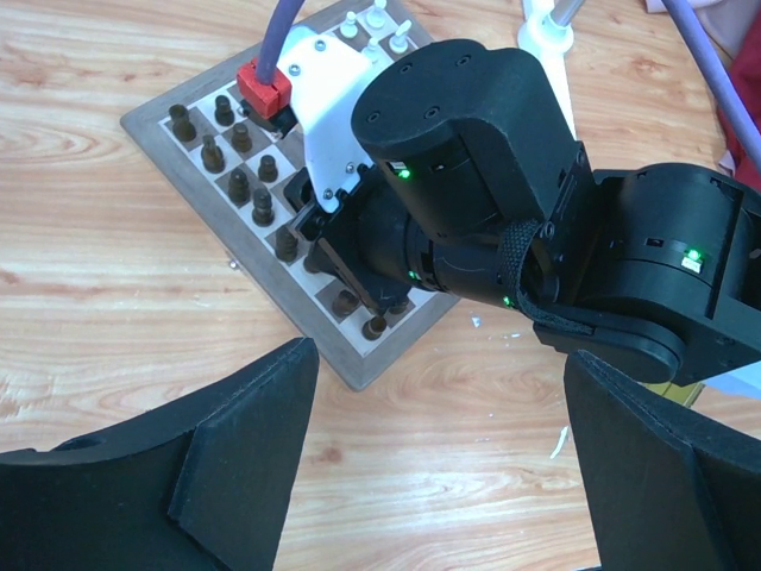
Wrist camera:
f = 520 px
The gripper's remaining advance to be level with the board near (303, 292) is 7 in.
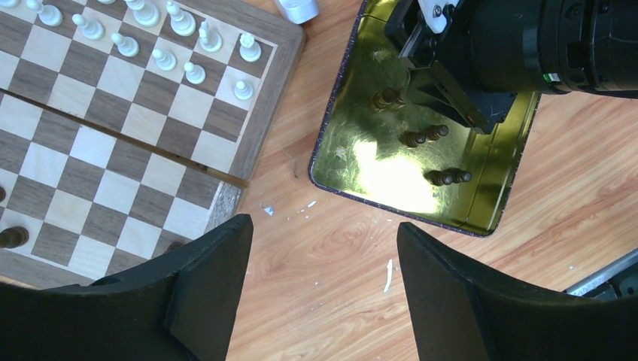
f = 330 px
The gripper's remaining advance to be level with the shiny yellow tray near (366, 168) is 5 in.
